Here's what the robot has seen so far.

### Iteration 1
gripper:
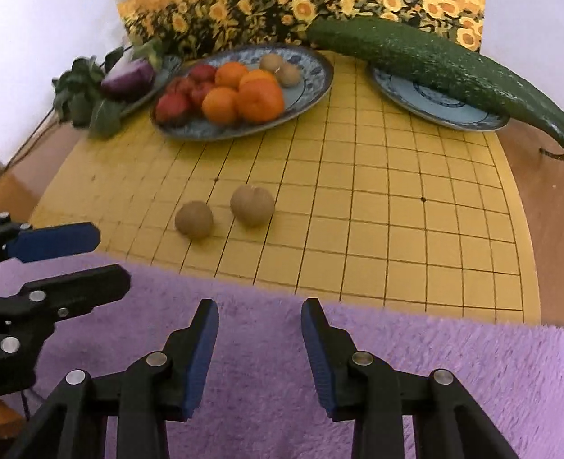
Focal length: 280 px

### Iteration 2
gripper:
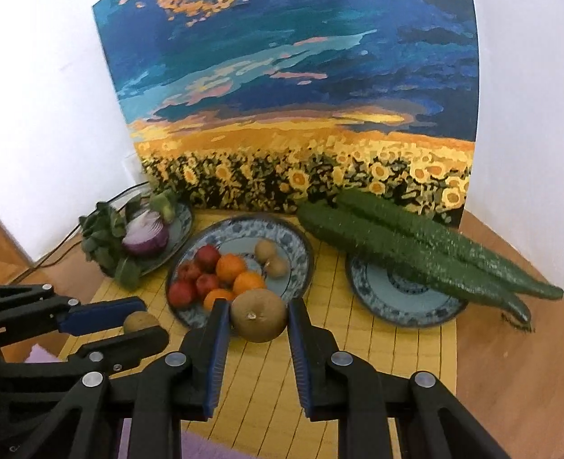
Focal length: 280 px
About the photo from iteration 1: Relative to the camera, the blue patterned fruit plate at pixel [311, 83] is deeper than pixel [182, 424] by 12.4 centimetres.
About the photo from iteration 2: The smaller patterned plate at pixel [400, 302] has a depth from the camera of 25.4 centimetres.

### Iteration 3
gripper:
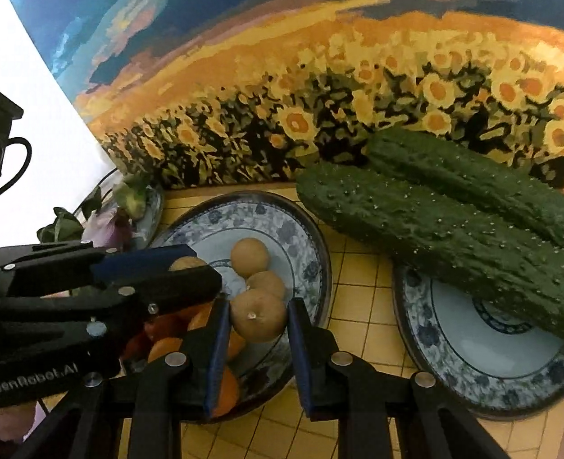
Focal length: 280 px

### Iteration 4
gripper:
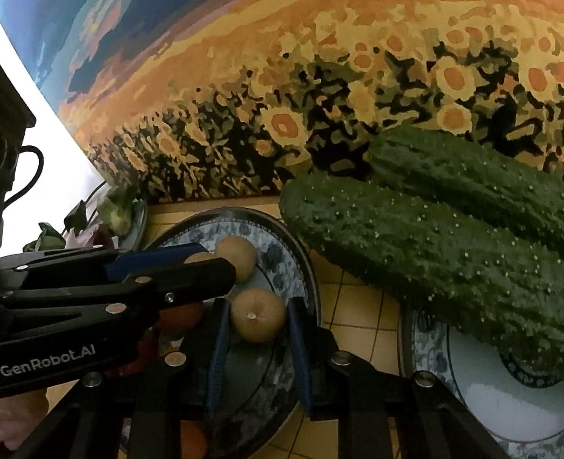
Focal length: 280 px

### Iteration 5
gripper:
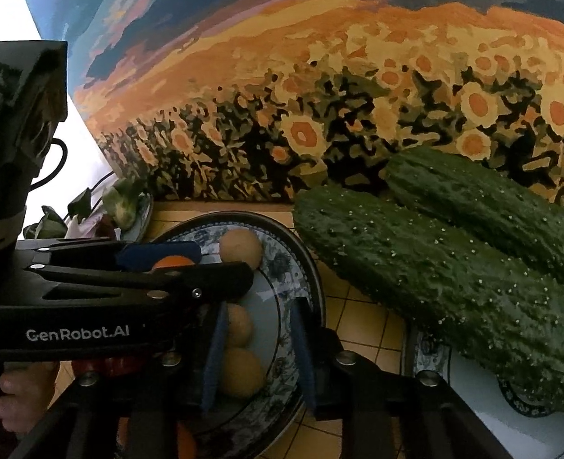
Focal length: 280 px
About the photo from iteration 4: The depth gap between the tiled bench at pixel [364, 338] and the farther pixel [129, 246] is 13.4 centimetres.
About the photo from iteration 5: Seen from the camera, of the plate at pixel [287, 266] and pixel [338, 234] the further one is the plate at pixel [287, 266].
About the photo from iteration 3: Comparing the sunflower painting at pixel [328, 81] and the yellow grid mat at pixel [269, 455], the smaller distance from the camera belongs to the yellow grid mat.
